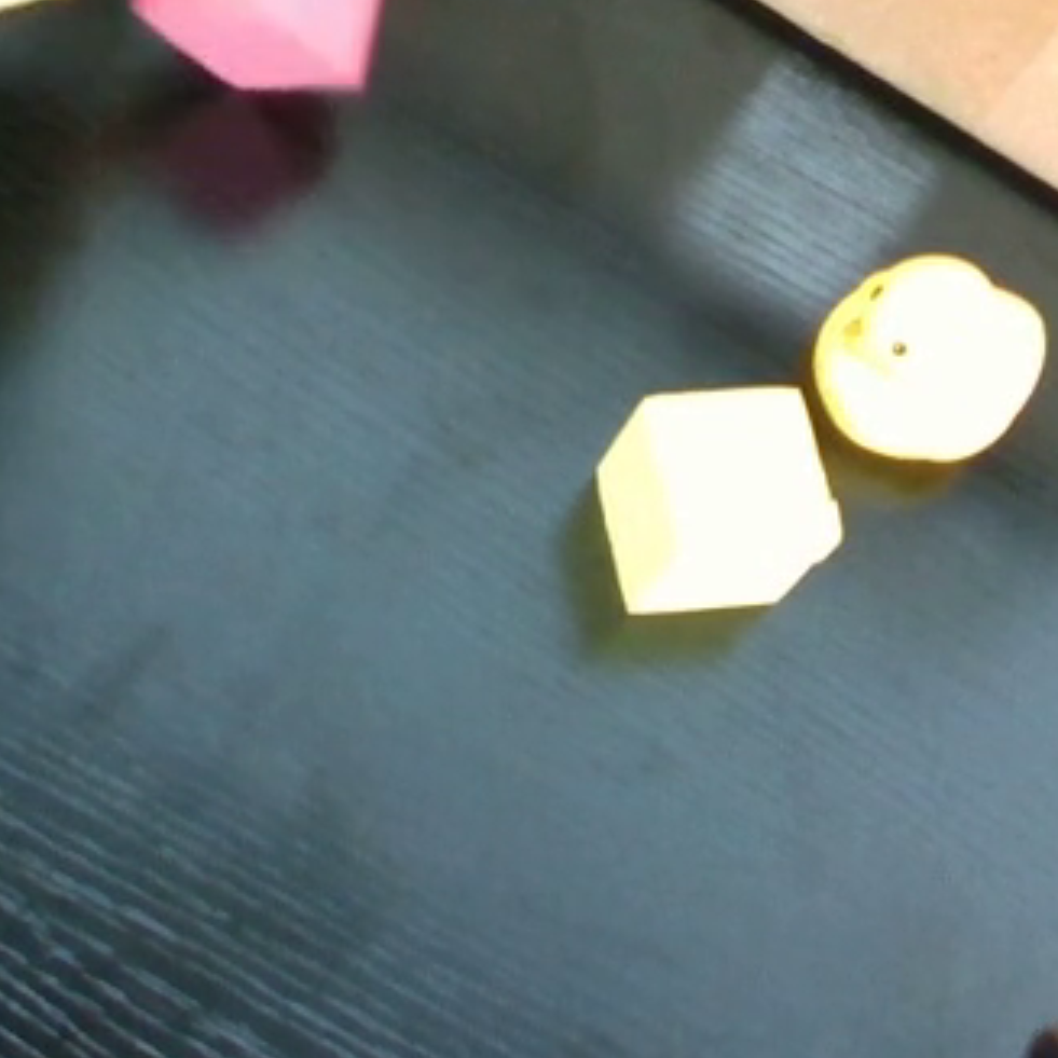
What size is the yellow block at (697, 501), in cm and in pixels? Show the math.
Physical size ≈ 4.9 cm
Edges: (604, 513), (825, 486)
Apparent size = √((825 - 604)² + (513 - 486)²) = 223 px
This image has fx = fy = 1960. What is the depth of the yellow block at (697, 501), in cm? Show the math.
Distance from the camera = focal length · physical size / apparent size = 1960 · 4.9 / 223 = 43.1 cm
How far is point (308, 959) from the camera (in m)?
0.39
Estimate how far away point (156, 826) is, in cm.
39.1
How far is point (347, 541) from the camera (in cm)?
42.4
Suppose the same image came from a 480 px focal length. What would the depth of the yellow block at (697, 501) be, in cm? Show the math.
Distance from the camera = focal length · physical size / apparent size = 480 · 4.9 / 223 = 10.5 cm
